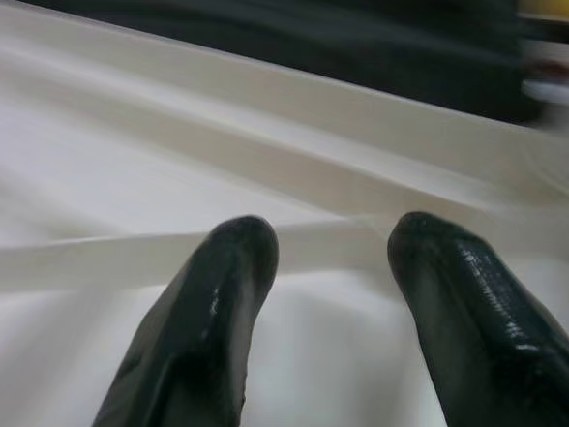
Looking at the spot at pixel (146, 328) and the spot at pixel (407, 285), the camera sits closer to the spot at pixel (146, 328).
Looking at the spot at pixel (233, 234) and the spot at pixel (104, 413), the camera sits closer to the spot at pixel (104, 413).
The direct distance between the spot at pixel (179, 275) and the spot at pixel (146, 328) works out to one centimetre.
The camera sees the spot at pixel (182, 272) at a depth of seven centimetres.
Along the camera's viewing axis, the spot at pixel (243, 250) is eight centimetres out.
